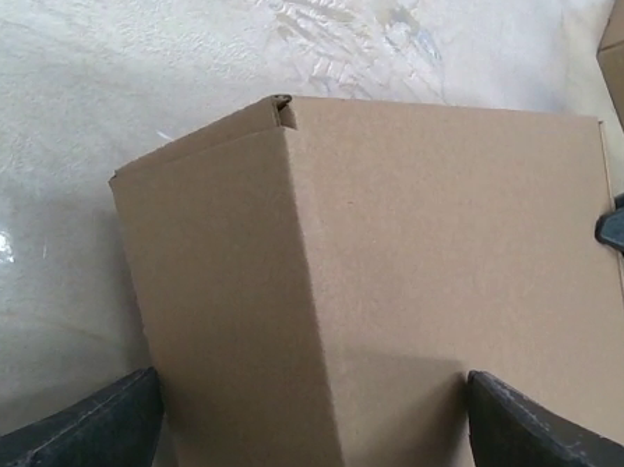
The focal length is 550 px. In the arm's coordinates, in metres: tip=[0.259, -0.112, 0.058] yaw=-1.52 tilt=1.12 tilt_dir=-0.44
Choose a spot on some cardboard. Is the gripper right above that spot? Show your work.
Cardboard: at (335, 255)
Spot straight below the gripper: (312, 381)
Gap right in the image ≈ -0.022 m (as if seen from straight overhead; perspective puts the point's pixel right of the landing spot)
Gap up in the image ≈ 0.029 m
Image right, in the arm's axes = (cos(yaw), sin(yaw)) = (cos(-1.52), sin(-1.52)) = (0.051, -0.999)
Image up, in the arm's axes = (-sin(yaw), cos(yaw)) = (0.999, 0.051)
Move = gap right × image right + gap up × image up = -0.022 × (0.051, -0.999) + 0.029 × (0.999, 0.051) = (0.028, 0.023) m
Target = tip + move = (0.259, -0.112) + (0.028, 0.023) = (0.287, -0.089) m
Distance to move = √(0.028² + 0.023²) = 0.036 m
Lined up (within 0.02 m)? 0.036 ≥ 0.02, so no
